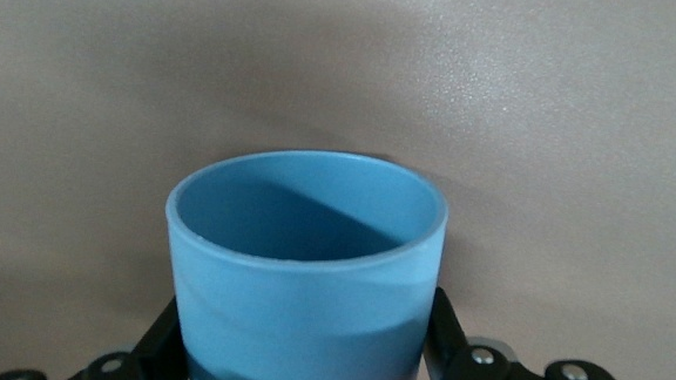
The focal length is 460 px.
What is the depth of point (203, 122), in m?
0.165
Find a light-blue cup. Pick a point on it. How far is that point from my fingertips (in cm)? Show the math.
Where the fingertips would meet: pixel (311, 305), depth ≈ 16.4 cm
Light-blue cup: pixel (308, 250), depth ≈ 17.0 cm
Forward = object depth − fingertip depth = 17.0 − 16.4 = 0.6 cm
Right of the fingertips ≈ -0.1 cm
Down from the fingertips ≈ -1.9 cm
Straight-line distance = √(forward² + right² + down²) = √(0.6² + (-0.1)² + (-1.9)²) = 2.0 cm
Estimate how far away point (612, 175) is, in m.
0.163
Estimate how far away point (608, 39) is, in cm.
15.4
